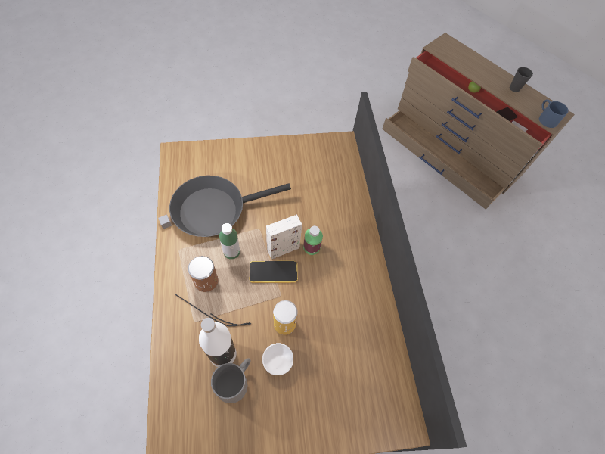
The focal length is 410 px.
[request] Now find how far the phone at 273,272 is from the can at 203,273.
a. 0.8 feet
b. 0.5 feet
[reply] a
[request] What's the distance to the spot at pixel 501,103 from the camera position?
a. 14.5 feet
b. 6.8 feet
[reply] b
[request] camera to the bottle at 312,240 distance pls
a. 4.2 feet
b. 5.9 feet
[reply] a
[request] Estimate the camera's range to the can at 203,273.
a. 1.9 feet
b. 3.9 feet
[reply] b
